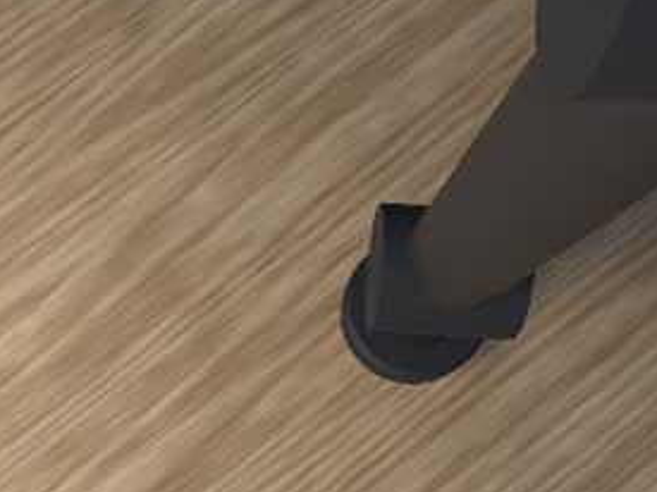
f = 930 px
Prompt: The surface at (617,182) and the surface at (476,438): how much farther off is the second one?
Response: 36.5 centimetres

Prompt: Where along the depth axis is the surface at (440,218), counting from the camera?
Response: 43.6 centimetres

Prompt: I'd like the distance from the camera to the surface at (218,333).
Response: 67.0 centimetres

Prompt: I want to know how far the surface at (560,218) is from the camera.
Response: 34.1 centimetres

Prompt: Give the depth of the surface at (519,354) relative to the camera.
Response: 68.4 centimetres

